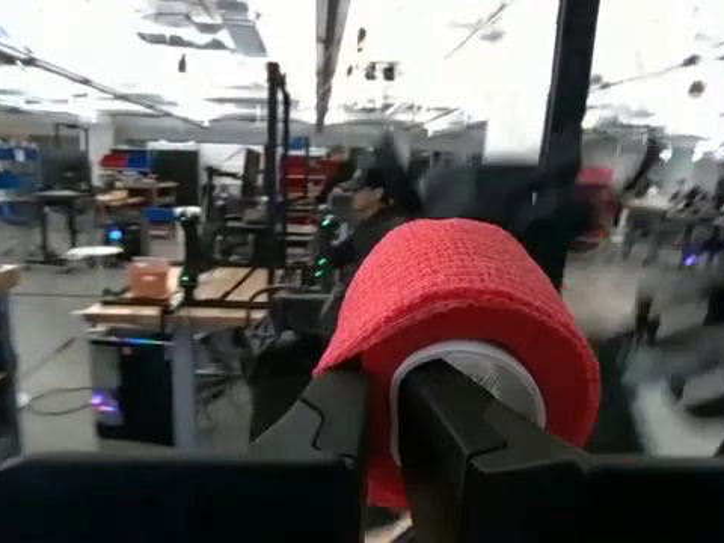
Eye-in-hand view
Say which is nearer to the lens: the point at (27, 365) or the point at (171, 73).
Should be the point at (27, 365).
Is the point at (478, 397) out past 0.03 m from the camera?
yes
Say the depth of the point at (124, 74).
Around 4.54 m.
